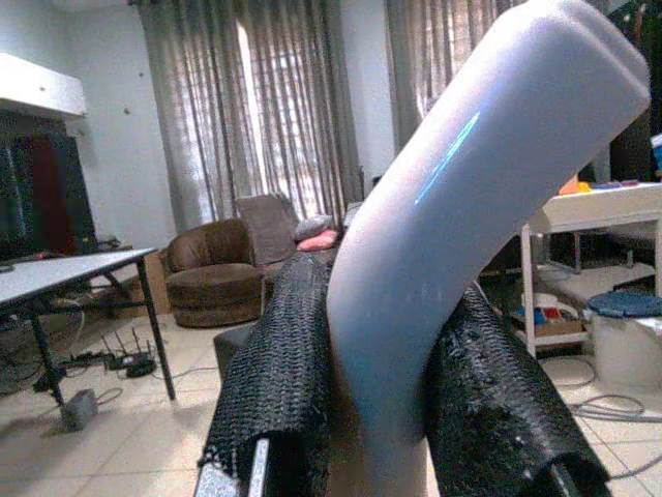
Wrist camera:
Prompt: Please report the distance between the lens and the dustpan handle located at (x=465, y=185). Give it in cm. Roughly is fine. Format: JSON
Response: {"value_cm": 6}

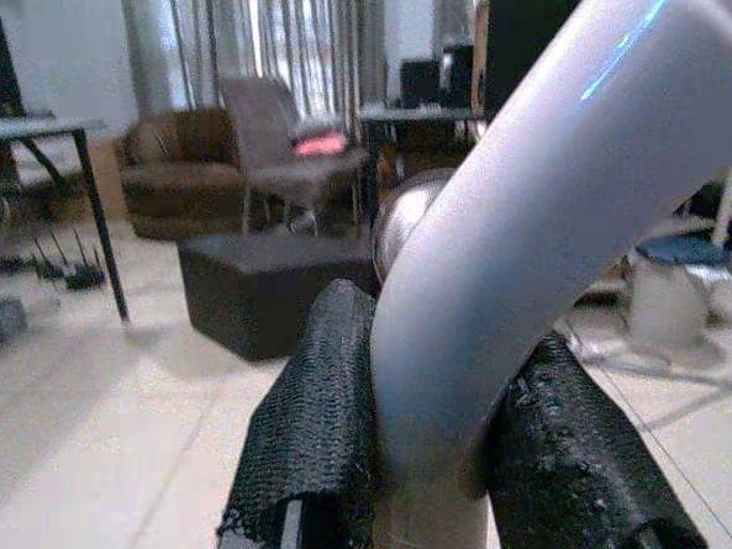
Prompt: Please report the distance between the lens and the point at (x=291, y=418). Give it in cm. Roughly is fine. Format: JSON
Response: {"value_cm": 6}

